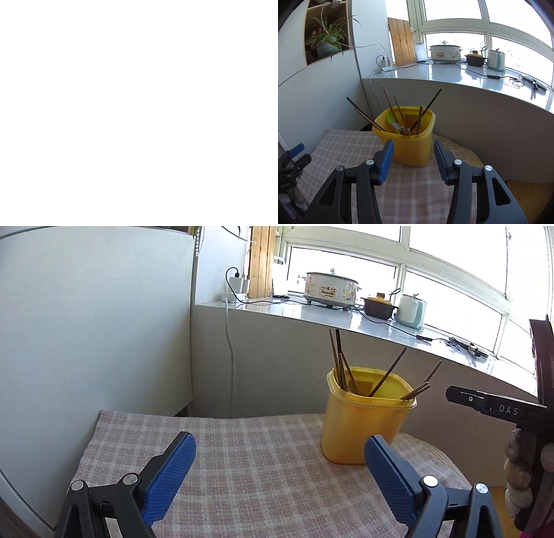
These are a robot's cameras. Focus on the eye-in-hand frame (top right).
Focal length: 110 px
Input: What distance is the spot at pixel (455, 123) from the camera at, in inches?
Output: 14.5 in
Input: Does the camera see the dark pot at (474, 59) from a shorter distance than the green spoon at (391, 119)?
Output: no
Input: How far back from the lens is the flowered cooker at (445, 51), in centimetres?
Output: 65.6 cm
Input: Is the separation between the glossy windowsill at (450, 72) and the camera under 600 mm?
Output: yes
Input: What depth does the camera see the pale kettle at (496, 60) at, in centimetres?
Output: 49.4 cm
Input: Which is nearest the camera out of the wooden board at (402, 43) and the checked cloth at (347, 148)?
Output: the checked cloth
